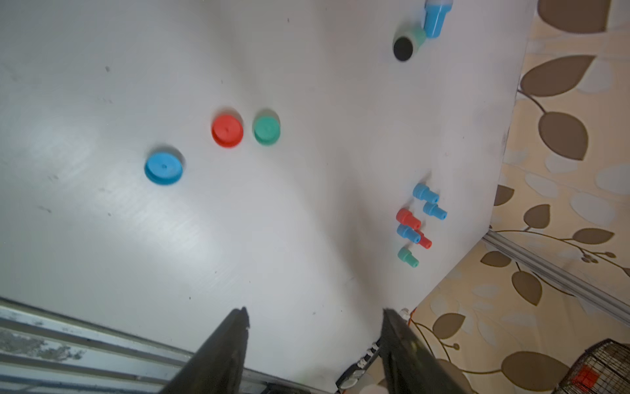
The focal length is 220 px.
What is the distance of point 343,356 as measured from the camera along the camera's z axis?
57.6 cm

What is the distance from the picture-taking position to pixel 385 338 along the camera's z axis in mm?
91

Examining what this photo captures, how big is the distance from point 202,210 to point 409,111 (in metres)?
0.292

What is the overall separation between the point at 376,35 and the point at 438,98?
156 mm

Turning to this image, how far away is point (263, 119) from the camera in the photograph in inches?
8.23

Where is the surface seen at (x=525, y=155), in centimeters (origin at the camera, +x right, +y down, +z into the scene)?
(51.2, -9.1, 53.0)

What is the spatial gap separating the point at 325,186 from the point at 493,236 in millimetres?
787

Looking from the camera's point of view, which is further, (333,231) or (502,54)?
(502,54)

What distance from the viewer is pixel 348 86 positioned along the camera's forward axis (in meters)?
0.243

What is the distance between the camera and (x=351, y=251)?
0.386 m

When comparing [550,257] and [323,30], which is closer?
[323,30]

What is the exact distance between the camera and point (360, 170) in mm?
310

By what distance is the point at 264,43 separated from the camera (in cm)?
18.5

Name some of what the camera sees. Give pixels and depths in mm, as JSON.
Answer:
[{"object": "green cap", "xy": [267, 129], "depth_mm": 215}, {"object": "red cap", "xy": [227, 131], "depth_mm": 196}]

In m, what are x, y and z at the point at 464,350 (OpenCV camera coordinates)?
(0.447, 0.429, 0.651)

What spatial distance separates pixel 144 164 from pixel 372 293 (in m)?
0.487

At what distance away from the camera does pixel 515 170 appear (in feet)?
1.875

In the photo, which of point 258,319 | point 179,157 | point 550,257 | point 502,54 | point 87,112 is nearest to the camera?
point 87,112
